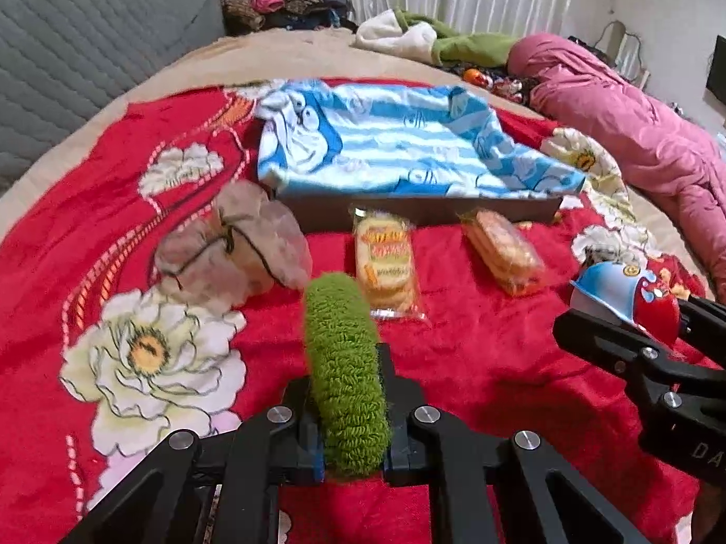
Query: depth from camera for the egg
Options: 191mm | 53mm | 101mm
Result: 101mm
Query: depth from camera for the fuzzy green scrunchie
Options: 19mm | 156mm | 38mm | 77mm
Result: 77mm
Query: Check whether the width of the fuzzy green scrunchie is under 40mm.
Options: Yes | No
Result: Yes
